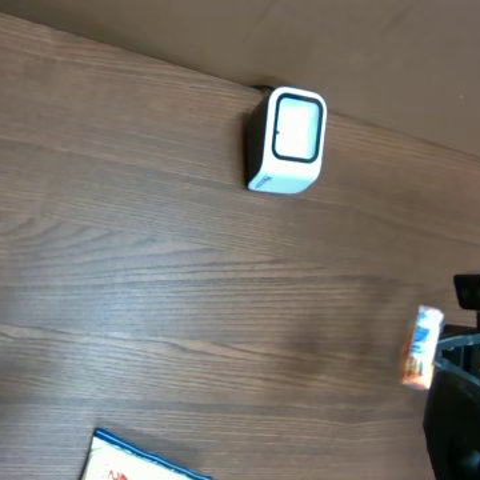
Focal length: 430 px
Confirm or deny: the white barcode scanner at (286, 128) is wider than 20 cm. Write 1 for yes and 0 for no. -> 0
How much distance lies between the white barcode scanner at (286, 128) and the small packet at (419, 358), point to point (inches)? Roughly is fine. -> 12 in
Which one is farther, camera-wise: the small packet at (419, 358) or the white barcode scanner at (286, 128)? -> the white barcode scanner
